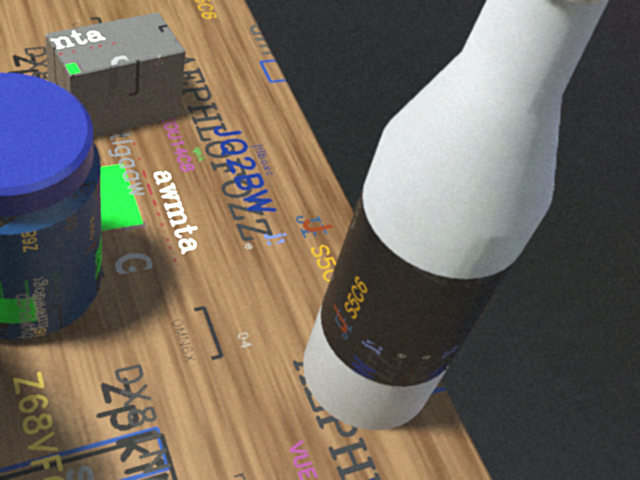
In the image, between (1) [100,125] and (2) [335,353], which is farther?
(1) [100,125]

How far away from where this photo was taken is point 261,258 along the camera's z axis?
410 mm

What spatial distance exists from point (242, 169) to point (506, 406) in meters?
0.773

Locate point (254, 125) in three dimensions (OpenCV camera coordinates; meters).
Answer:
(-0.037, -0.064, 0.467)

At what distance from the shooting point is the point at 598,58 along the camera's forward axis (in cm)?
165.3

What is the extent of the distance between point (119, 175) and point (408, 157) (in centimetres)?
21.1

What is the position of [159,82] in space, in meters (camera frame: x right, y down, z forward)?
(-0.083, -0.081, 0.431)

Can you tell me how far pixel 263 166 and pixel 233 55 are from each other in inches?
3.54

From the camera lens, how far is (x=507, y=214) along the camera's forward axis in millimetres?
257

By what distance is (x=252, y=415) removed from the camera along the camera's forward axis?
0.358 meters

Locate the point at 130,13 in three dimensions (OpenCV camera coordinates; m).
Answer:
(-0.115, -0.137, 0.505)

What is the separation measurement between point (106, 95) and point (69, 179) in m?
0.132

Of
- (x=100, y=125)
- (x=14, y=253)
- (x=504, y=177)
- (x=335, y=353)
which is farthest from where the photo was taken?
(x=100, y=125)

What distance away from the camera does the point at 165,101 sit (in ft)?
1.456

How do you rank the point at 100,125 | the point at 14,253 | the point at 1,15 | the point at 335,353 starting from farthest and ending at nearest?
the point at 1,15
the point at 100,125
the point at 335,353
the point at 14,253

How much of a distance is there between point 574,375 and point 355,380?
90.5 centimetres

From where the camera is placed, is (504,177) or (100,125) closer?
(504,177)

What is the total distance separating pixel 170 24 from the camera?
1.660ft

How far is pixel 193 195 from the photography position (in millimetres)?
427

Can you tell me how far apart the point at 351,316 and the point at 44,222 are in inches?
4.63

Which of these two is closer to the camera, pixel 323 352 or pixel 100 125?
pixel 323 352

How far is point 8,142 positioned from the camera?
0.297 metres

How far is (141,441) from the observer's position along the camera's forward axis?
1.118ft
